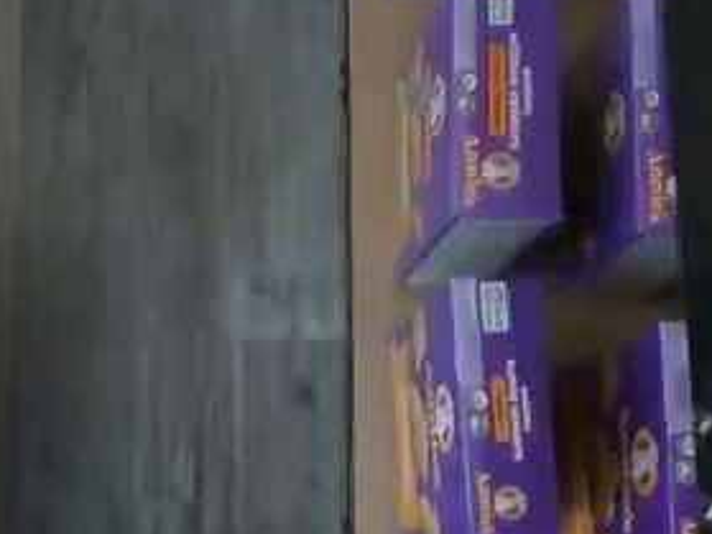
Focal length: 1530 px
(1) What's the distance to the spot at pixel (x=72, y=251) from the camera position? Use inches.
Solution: Approx. 40.5 inches
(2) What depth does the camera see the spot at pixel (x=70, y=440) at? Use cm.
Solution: Approx. 100.2 centimeters
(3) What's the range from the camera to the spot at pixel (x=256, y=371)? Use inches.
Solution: Approx. 40.5 inches
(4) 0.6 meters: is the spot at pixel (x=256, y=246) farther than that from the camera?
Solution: Yes
